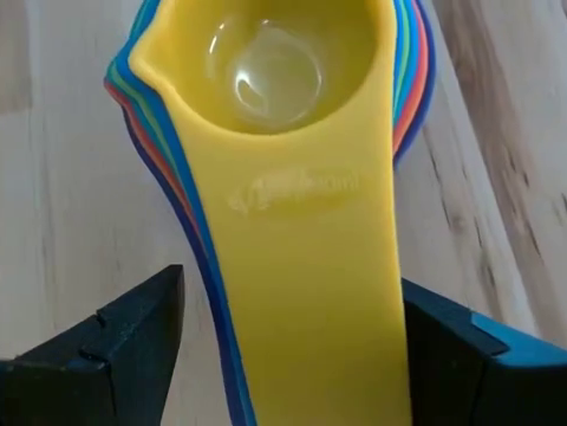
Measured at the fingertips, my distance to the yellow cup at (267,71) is 56mm.
